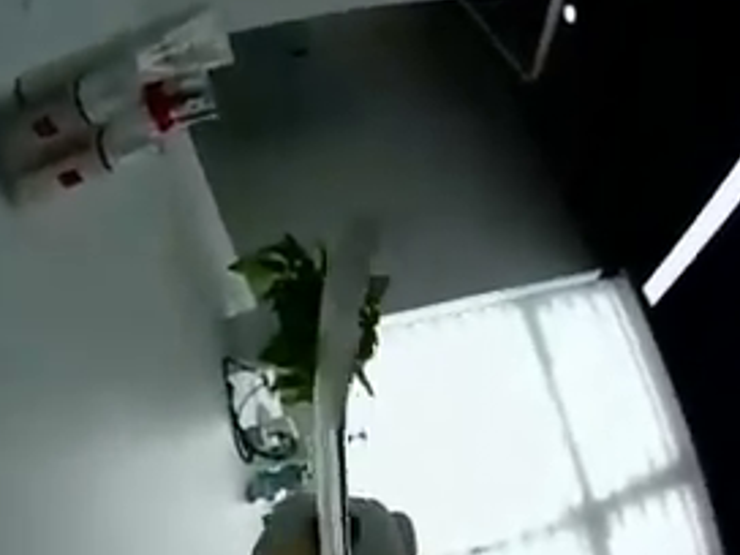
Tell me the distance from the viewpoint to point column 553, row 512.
It's about 244.8 centimeters away.

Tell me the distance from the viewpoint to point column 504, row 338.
It's about 285.2 centimeters away.

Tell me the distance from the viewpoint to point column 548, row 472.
It's about 254.0 centimeters away.

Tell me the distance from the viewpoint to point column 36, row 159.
It's about 35.2 centimeters away.

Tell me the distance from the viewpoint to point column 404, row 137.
It's about 331.6 centimeters away.

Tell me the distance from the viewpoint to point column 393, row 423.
It's about 262.9 centimeters away.

